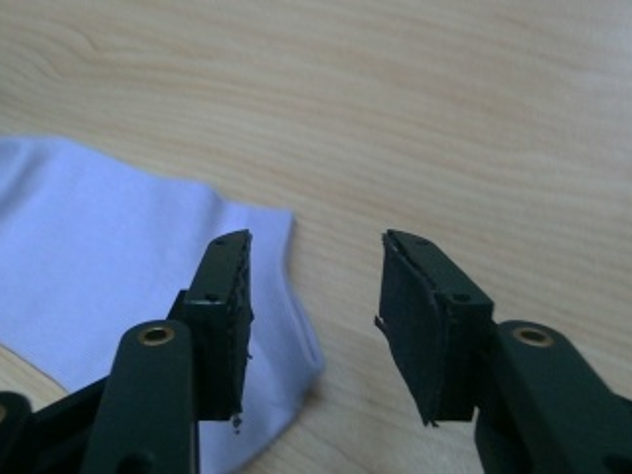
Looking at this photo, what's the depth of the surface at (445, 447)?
~11.9 centimetres
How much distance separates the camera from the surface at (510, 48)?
~21.8 centimetres
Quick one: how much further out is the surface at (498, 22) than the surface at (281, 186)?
~6.0 centimetres
